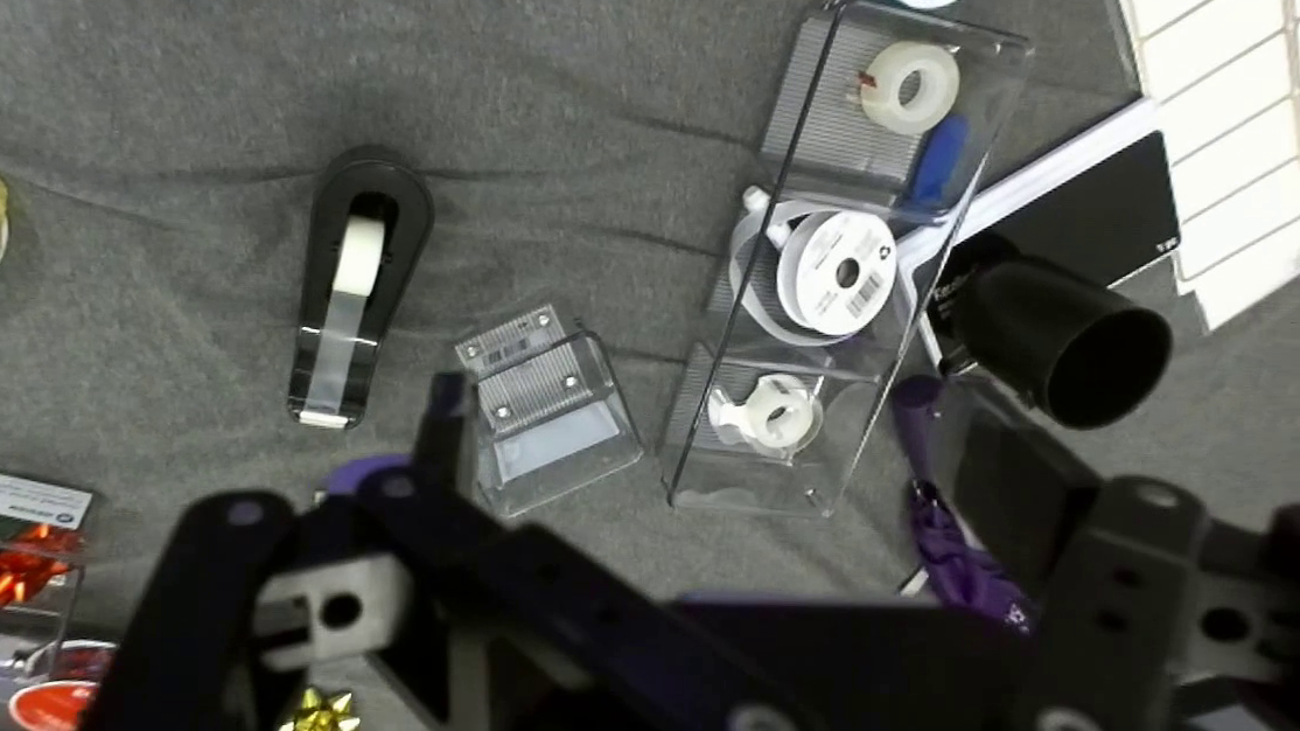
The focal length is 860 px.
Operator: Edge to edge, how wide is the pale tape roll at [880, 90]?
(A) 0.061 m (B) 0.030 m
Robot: A
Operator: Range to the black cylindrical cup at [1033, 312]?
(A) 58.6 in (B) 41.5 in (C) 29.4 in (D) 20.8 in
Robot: D
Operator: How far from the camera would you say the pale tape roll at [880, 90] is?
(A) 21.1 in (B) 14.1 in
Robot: A
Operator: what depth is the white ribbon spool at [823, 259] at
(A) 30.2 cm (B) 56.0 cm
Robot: B
